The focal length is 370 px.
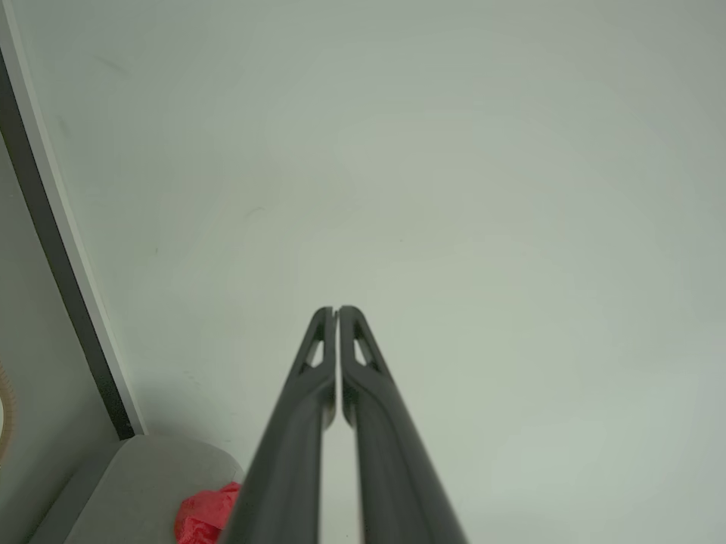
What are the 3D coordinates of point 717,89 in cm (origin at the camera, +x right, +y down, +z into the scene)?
(50.2, -26.0, 55.0)

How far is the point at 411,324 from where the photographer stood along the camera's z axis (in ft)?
2.301

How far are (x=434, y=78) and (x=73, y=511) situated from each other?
86.8cm

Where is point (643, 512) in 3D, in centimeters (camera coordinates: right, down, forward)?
(77.5, 66.4, 101.5)

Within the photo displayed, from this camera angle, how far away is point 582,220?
628 mm

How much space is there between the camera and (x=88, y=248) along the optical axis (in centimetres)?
59.0

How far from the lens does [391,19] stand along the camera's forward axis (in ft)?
1.596

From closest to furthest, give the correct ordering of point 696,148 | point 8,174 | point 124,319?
point 8,174 < point 696,148 < point 124,319

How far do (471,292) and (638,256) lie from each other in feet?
0.932

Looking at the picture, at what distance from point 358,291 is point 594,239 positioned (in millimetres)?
402

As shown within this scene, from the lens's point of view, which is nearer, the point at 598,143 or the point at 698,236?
the point at 598,143

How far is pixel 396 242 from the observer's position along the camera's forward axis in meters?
0.625

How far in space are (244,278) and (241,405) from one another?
0.319 meters

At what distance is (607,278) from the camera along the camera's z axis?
678 millimetres

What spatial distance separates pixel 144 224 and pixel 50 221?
15.7 centimetres

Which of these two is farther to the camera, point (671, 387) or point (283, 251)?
point (671, 387)

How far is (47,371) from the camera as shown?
58.0cm

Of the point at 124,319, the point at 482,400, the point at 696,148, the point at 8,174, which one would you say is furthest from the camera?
the point at 482,400

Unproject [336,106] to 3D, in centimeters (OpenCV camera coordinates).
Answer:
(-3.8, -23.3, 52.6)

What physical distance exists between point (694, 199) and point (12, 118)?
1.054m

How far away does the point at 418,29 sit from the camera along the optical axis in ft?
1.621

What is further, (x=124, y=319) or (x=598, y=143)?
(x=124, y=319)

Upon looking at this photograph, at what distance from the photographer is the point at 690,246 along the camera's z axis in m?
0.657
